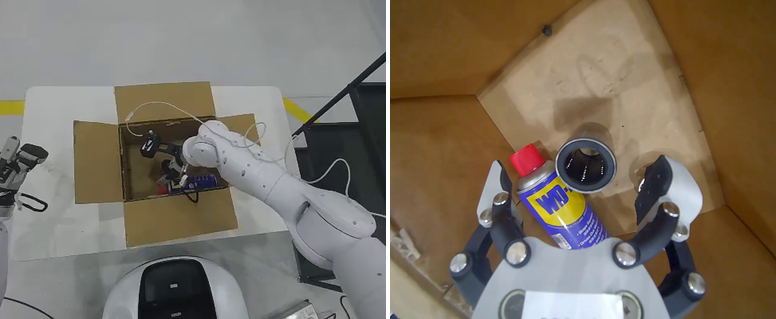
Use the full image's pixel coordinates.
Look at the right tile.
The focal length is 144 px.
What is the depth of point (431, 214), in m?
0.099
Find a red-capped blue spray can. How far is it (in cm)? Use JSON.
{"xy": [559, 208], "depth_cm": 15.2}
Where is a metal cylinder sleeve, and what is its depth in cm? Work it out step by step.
Location: (585, 142)
Edges: (567, 140), (613, 179)
Size in the image = √((613 - 567)² + (179 - 140)²) = 60 px
Real size ≈ 4.9 cm
Distance from the camera = focal length · real size / size in the image = 144 · 4.9 / 60 = 11.8 cm
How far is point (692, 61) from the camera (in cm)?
11.3
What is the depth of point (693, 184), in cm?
7.8
